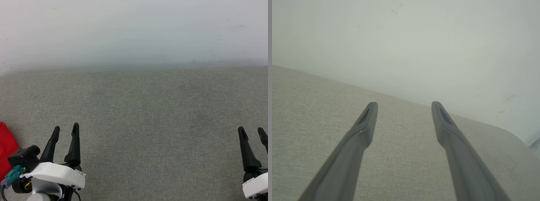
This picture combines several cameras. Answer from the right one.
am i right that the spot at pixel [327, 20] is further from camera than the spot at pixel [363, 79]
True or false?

False.

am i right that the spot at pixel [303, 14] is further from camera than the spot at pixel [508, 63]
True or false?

False.

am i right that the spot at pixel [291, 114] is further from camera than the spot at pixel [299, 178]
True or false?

True.

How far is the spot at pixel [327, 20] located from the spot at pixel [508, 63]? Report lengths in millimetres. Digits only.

791

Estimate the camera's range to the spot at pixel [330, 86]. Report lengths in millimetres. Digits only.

394

